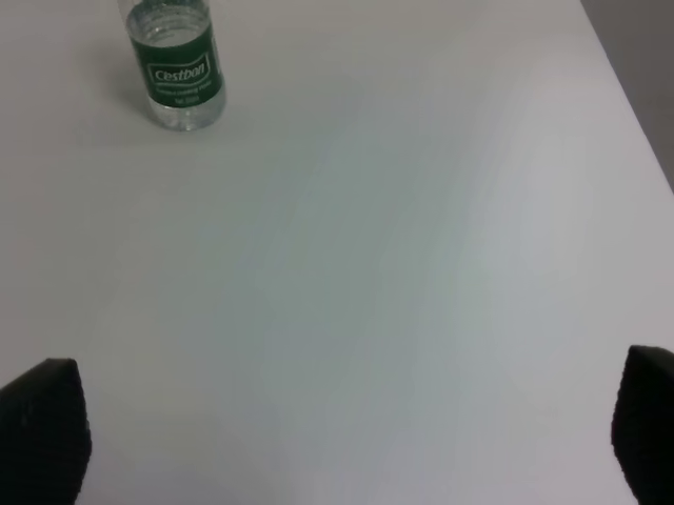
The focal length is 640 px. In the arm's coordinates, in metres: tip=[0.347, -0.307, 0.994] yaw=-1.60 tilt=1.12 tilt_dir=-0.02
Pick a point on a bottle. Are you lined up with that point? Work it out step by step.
Bottle: pixel (170, 31)
Where the gripper would land if it went straight down: below the image
Offset right in the image ≈ -0.104 m
Offset up in the image ≈ 0.334 m
Image right, in the arm's axes = (cos(yaw), sin(yaw)) = (cos(-1.60), sin(-1.60)) = (-0.029, -1.000)
Image up, in the arm's axes = (-sin(yaw), cos(yaw)) = (1.000, -0.029)
Move = offset right × image right + offset up × image up = -0.104 × (-0.029, -1.000) + 0.334 × (1.000, -0.029) = (0.337, 0.094) m
Target = tip + move = (0.347, -0.307) + (0.337, 0.094) = (0.684, -0.213) m
Distance to move = √(0.337² + 0.094²) = 0.350 m
Lined up (within 0.02 m)? 0.350 ≥ 0.02, so no
